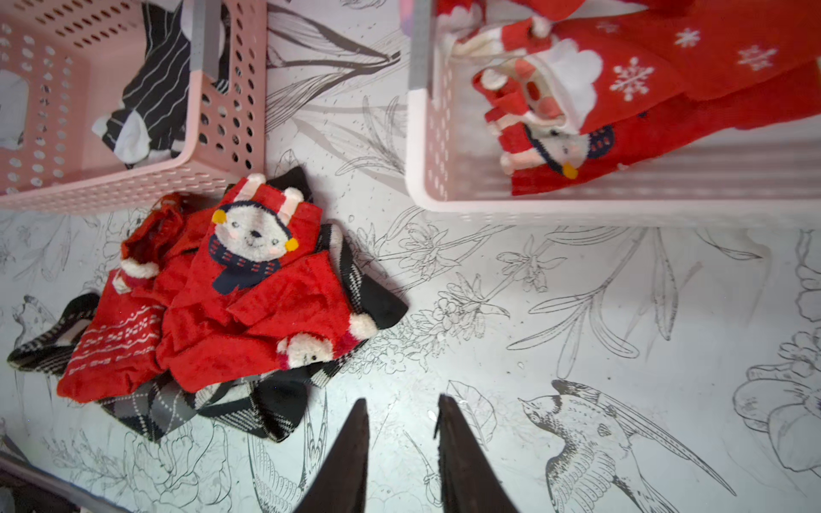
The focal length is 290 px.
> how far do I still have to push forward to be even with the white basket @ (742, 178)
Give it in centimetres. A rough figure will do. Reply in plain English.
The gripper's remaining advance to be level with the white basket @ (742, 178) is 12 centimetres.
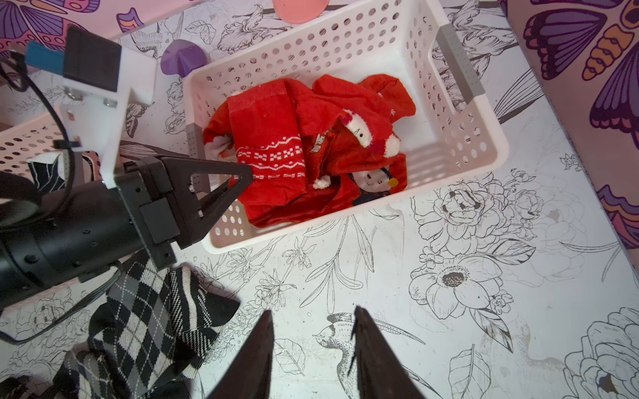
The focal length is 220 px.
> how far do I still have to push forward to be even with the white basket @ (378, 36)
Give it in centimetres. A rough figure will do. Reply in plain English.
The gripper's remaining advance to be level with the white basket @ (378, 36) is 28 centimetres.
